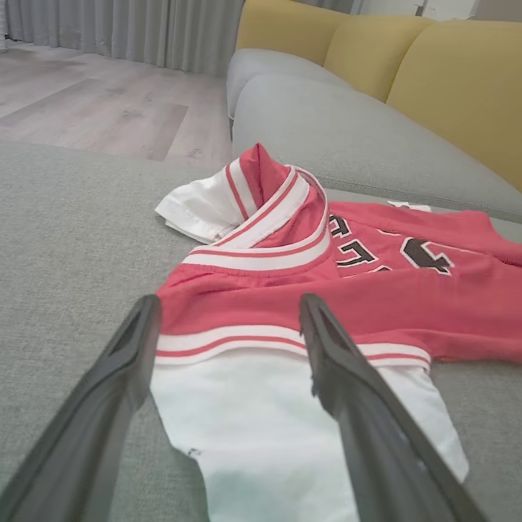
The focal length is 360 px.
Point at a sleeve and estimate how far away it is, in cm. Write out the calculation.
Location: (214, 204)
Edges: (176, 229), (273, 160)
Size in pixels = √((273 − 176)² + (229 − 160)²) = 119 px
Real size ≈ 9.3 cm
Distance from the camera = focal length × real size / size in pixels = 360 × 9.3 / 119 = 28.1 cm
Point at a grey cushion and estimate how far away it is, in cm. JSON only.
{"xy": [326, 129], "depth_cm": 73.2}
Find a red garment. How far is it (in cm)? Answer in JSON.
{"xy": [442, 292], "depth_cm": 23.1}
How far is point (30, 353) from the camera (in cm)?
17.2
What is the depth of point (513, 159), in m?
0.788
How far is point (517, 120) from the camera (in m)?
0.794
